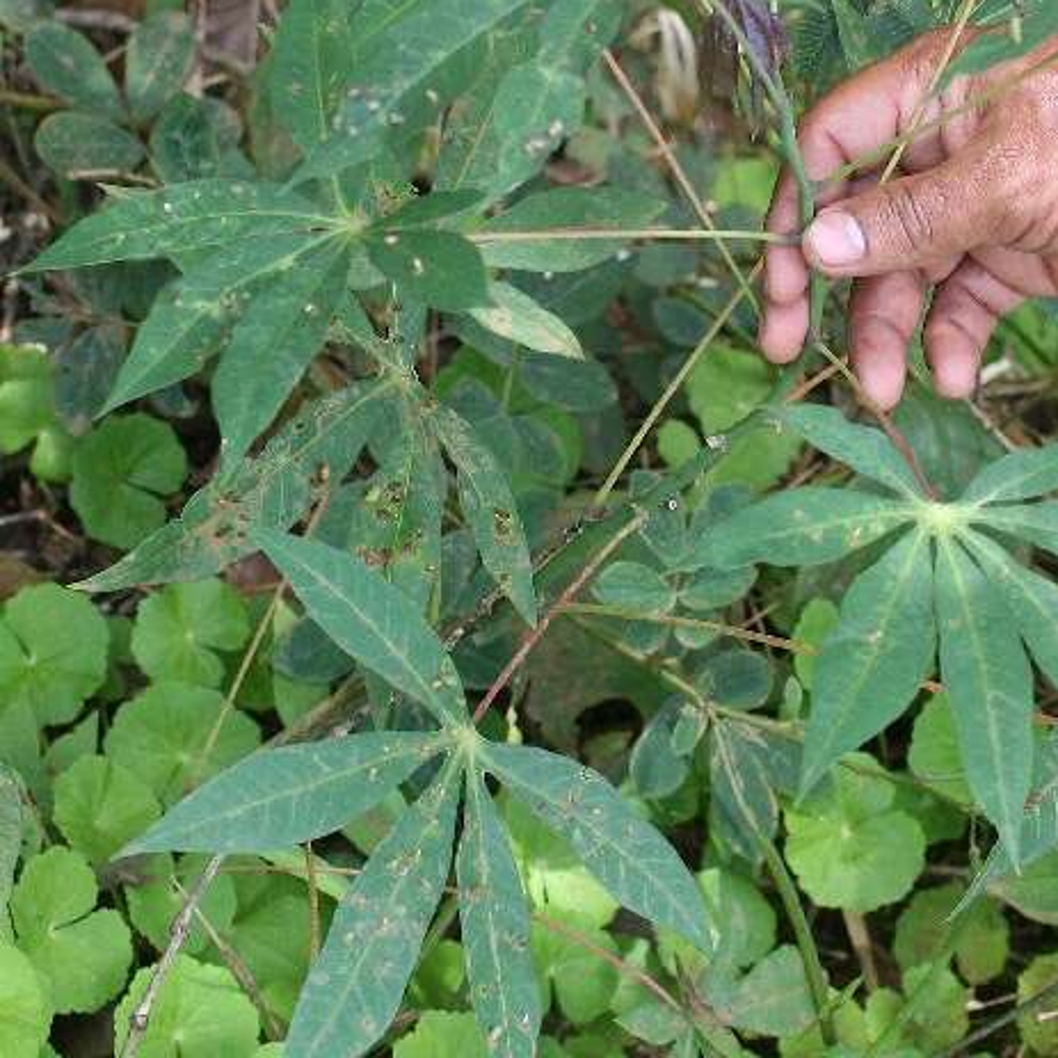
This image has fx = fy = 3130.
1. What's the actual width across the green leaflet at [986, 691]?
A) 2.4 centimeters
B) 4.6 centimeters
A)
2. how far away is the green leaflet at [986, 691] from the camera in this shot
A) 189.3 centimeters
B) 94.3 centimeters
B)
3. What is the longest measurement of the green leaflet at [986, 691]?
A) 10.0 centimeters
B) 3.1 centimeters
C) 5.6 centimeters
A)
